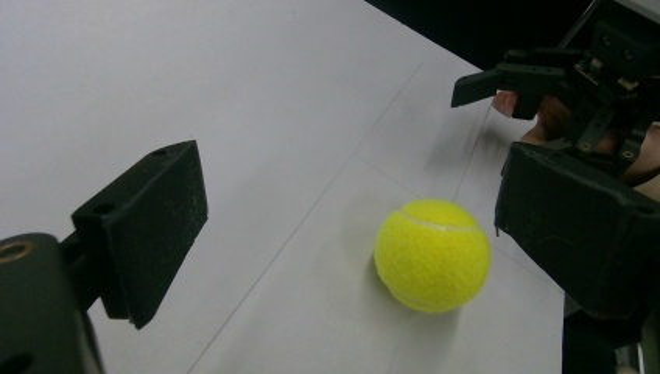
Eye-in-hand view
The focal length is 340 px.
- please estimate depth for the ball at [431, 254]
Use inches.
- approx. 7.0 in
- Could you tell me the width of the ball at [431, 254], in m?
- approx. 0.064 m
